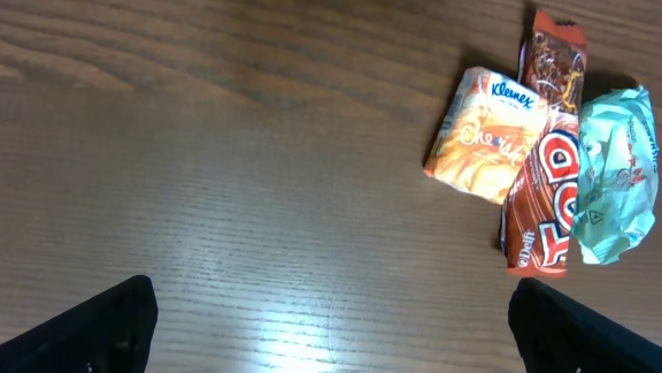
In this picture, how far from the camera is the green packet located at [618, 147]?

23.8 cm

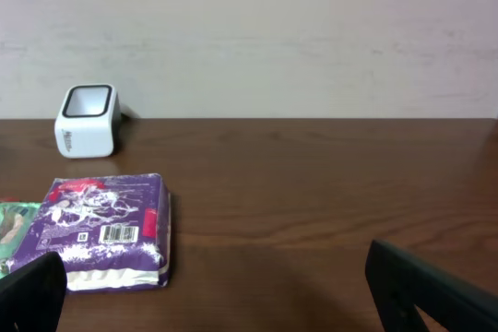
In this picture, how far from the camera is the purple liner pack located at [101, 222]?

26.4 cm

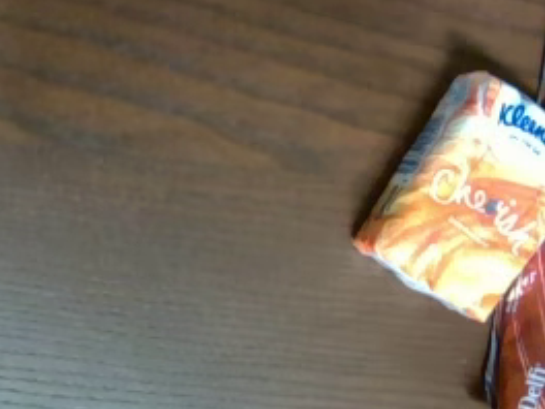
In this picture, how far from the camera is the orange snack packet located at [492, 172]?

22.8 cm

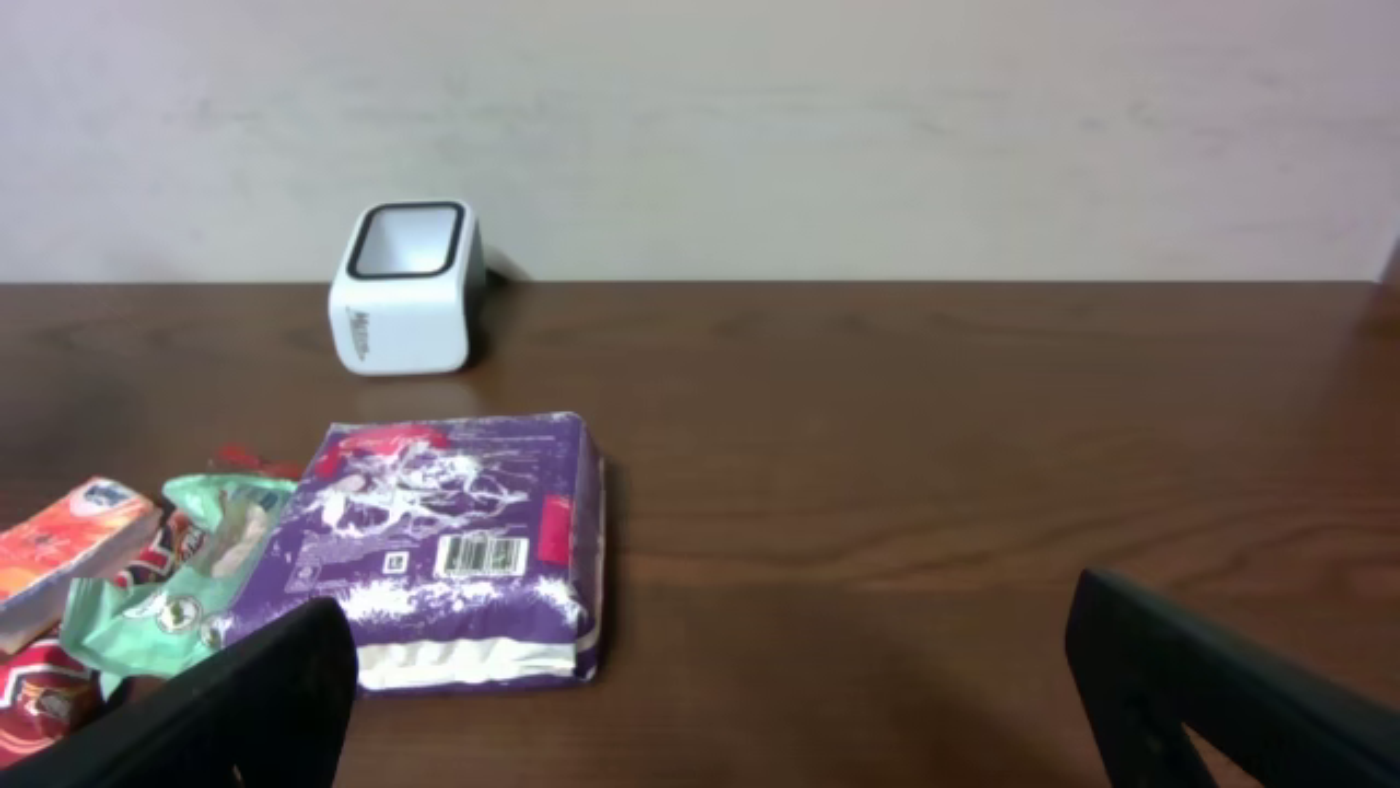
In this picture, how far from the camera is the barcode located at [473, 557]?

25.4 cm

